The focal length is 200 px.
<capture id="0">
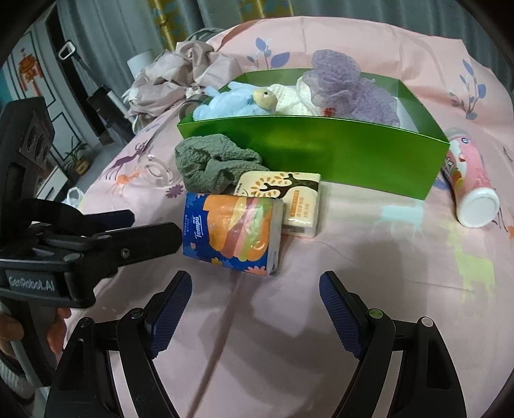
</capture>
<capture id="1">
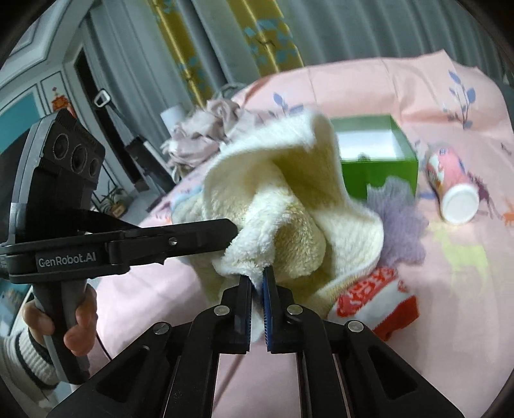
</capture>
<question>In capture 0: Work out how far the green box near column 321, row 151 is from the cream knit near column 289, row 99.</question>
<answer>13 centimetres</answer>
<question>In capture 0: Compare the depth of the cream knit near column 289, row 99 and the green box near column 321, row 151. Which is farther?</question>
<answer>the cream knit</answer>
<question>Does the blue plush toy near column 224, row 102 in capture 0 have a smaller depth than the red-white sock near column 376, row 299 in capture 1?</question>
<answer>no</answer>
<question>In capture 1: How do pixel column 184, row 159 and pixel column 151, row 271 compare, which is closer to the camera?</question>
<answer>pixel column 151, row 271</answer>
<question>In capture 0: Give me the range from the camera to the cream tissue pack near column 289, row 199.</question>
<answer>15 centimetres</answer>
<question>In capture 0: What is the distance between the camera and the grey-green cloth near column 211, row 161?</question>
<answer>18 centimetres</answer>
